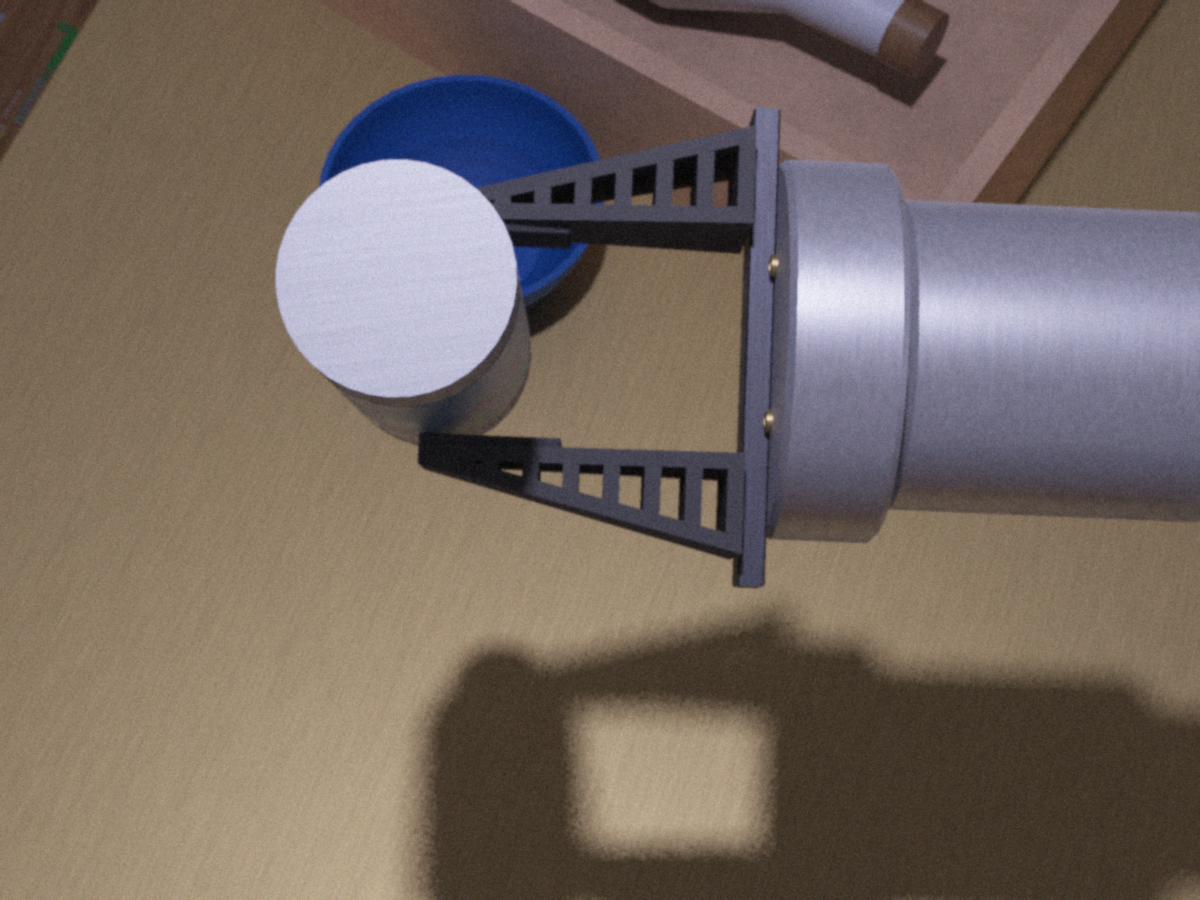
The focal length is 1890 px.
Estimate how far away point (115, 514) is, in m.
0.740
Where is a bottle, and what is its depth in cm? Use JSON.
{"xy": [407, 299], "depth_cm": 35.0}
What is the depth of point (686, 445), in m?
0.754
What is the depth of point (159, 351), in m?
0.774
